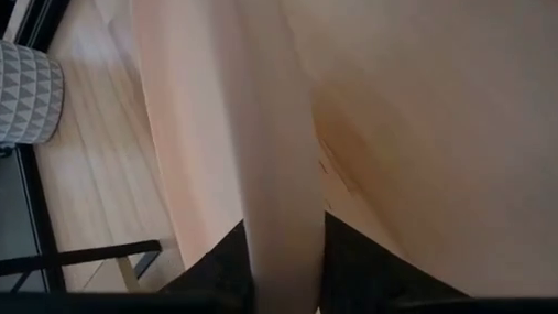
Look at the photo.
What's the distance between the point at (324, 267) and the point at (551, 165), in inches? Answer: 5.7 in
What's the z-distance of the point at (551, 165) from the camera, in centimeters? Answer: 17.1 cm
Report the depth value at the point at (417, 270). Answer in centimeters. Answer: 6.9 cm
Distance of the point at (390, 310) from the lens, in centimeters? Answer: 5.6 cm
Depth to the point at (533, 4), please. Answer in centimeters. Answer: 17.9 cm
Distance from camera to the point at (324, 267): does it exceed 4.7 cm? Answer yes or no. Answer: yes
